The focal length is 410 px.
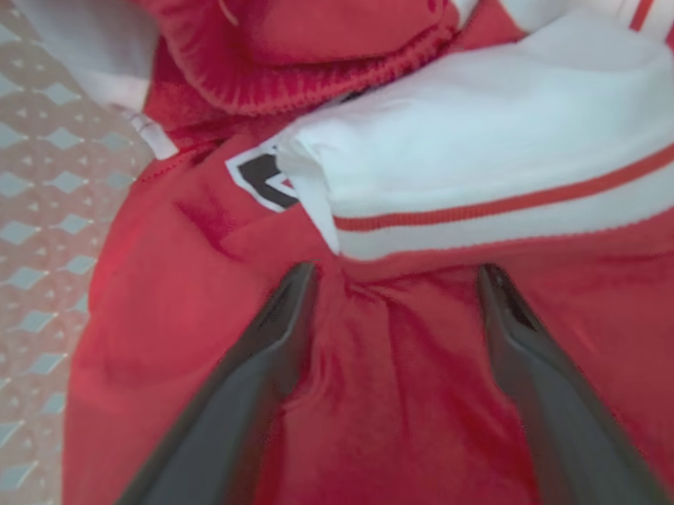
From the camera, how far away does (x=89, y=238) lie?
123 mm

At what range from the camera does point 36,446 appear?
4.30 inches

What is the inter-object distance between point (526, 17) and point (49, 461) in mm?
163

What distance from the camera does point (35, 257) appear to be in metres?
0.110

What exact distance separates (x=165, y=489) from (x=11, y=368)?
7.3 centimetres

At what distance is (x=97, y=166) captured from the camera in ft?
0.402

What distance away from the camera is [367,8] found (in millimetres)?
83

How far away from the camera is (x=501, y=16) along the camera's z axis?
86 millimetres

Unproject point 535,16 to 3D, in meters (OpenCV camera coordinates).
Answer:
(0.045, -0.054, 0.086)

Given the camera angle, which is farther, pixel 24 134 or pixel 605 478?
pixel 24 134

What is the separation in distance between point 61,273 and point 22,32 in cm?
6.0

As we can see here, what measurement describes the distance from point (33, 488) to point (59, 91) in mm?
102

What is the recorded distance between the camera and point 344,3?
0.084 metres

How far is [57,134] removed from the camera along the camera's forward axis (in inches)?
4.37

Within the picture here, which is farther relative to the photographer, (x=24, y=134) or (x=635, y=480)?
(x=24, y=134)

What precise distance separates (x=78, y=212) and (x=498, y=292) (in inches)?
4.48

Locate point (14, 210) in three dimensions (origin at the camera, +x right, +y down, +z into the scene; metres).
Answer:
(-0.077, -0.010, 0.104)

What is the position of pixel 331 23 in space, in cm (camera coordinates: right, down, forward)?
(-0.1, -4.8, 8.5)

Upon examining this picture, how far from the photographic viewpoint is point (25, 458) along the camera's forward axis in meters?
0.106
